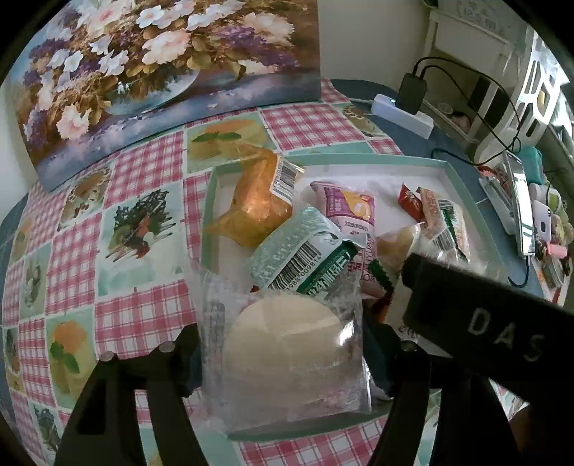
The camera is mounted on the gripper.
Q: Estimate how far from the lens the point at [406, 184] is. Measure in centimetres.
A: 23.1 cm from the camera.
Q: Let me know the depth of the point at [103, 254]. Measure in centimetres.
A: Around 18.5 cm.
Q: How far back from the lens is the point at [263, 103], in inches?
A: It's roughly 12.1 in from the lens.
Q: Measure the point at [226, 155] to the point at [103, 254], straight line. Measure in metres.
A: 0.191 m or so.
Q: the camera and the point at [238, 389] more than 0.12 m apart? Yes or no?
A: no
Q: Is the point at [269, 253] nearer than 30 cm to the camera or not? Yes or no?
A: yes
